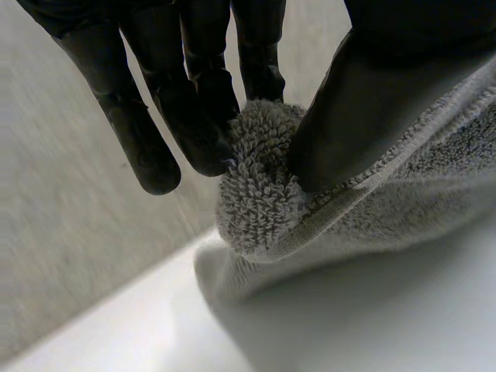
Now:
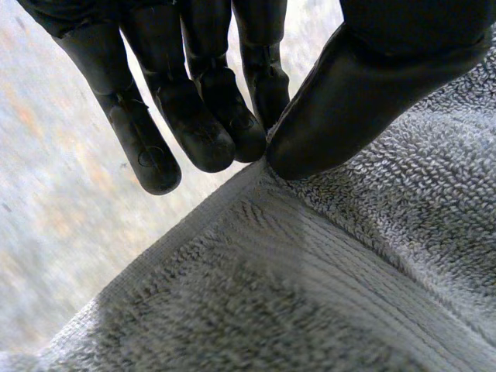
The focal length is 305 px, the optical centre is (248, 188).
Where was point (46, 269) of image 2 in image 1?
out of view
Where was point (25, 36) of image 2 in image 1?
out of view
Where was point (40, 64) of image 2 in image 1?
out of view
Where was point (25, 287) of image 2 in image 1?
out of view
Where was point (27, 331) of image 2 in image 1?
out of view
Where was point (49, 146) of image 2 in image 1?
out of view
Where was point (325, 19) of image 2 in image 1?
out of view
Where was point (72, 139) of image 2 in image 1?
out of view
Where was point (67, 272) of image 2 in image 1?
out of view
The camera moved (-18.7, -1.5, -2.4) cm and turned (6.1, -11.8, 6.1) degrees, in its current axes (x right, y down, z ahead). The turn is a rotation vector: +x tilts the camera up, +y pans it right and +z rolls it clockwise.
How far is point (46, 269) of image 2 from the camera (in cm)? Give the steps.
Same point in image 1: out of view, so can't triangulate
Depth by eye ≈ 49.1 cm
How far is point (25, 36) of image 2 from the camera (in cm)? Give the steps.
Same point in image 1: out of view, so can't triangulate
Depth by eye ≈ 53.1 cm
